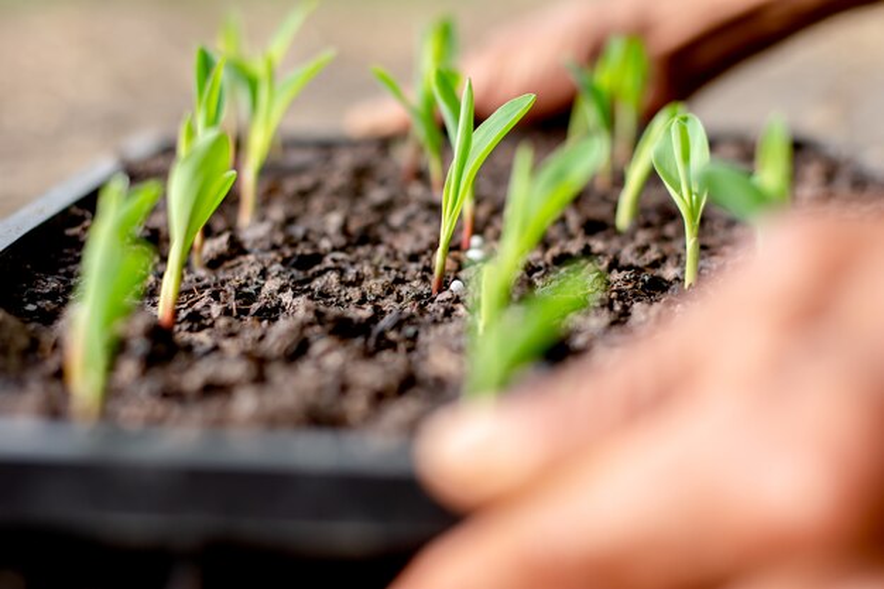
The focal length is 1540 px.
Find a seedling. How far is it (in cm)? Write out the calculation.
Pixel: (106, 291)
Edge pixels: (78, 415), (126, 178)
Apparent size = sqrt((126 - 78)^2 + (415 - 178)^2) = 242 px
True size ≈ 5.2 cm
Depth = focal length * true size / apparent size = 1540 * 5.2 / 242 = 33.1 cm
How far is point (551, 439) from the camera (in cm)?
28.6
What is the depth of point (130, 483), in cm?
30.5
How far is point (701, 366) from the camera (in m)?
0.287
